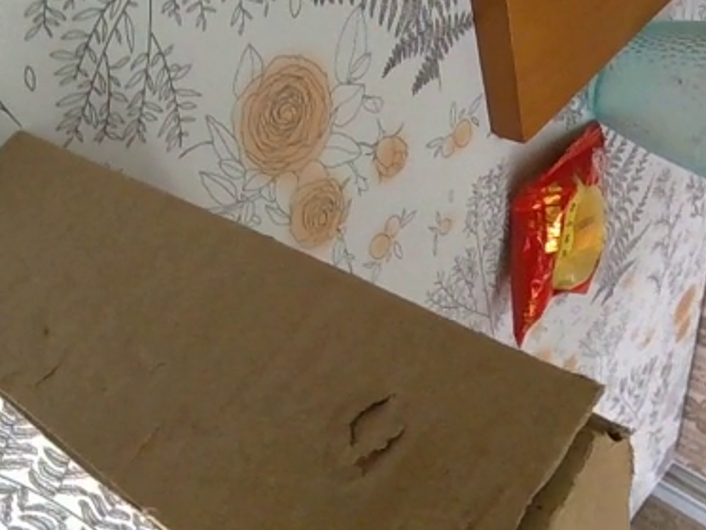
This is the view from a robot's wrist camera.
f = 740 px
Operator: Say the depth of the spot at pixel <192, 120>.
Robot: 224 millimeters.
Operator: Checking: how far is the spot at pixel <387, 218> from my camera right now?
Robot: 306 millimeters.
Operator: What depth does the camera see the spot at pixel <504, 106> at?
Robot: 317 millimeters.
Operator: does the spot at pixel <317, 29> exceed 500 millimeters in distance from the camera
Reply YES or NO.
Robot: NO.
Operator: Depth check: which is nearer the camera, the spot at pixel <16, 108> or the spot at pixel <366, 190>?
Robot: The spot at pixel <16, 108>.
Operator: At what distance from the camera does the spot at pixel <86, 6> appear?
Robot: 191 millimeters.
Operator: Q: distance between the spot at pixel <86, 6> and the spot at pixel <192, 120>?
Robot: 44 millimeters.
Operator: How far does the spot at pixel <317, 29> sit from the spot at pixel <504, 106>?
Robot: 106 millimeters.
